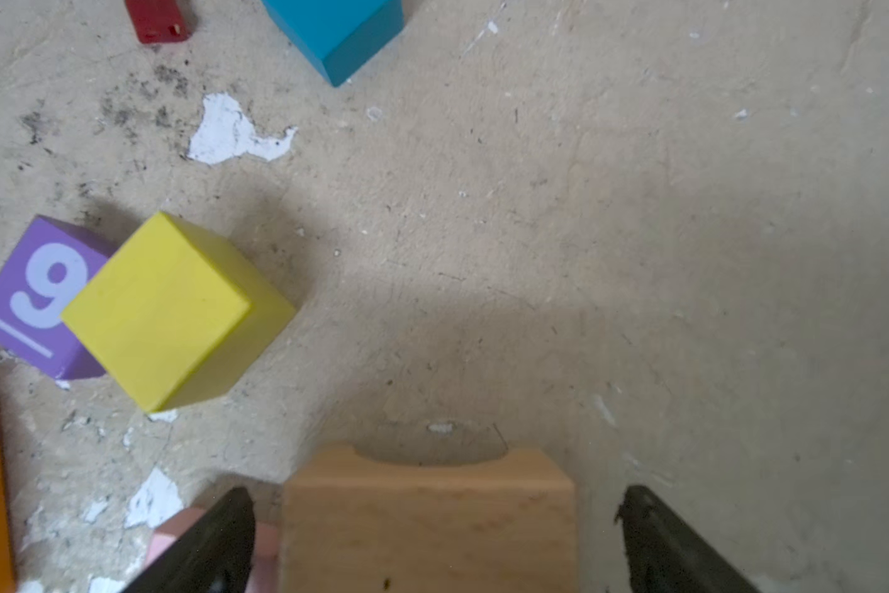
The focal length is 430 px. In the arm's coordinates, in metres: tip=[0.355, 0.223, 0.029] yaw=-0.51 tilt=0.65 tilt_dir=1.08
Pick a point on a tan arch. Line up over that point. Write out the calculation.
Tan arch: pixel (426, 554)
Where the gripper would land: (431, 514)
Offset right in the image ≈ 0.000 m
Offset up in the image ≈ -0.001 m
Image right, in the arm's axes = (cos(yaw), sin(yaw)) = (cos(-0.51), sin(-0.51)) = (0.873, -0.488)
Image up, in the arm's axes = (-sin(yaw), cos(yaw)) = (0.488, 0.873)
Move = offset right × image right + offset up × image up = 0.000 × (0.873, -0.488) + (-0.001) × (0.488, 0.873) = (0.000, -0.001) m
New position = tip + move = (0.355, 0.223) + (0.000, -0.001) = (0.355, 0.222) m
Length of the move = √(0.000² + (-0.001)²) = 0.001 m
Lined up before moving (within 0.02 m)? 0.001 < 0.02, so yes
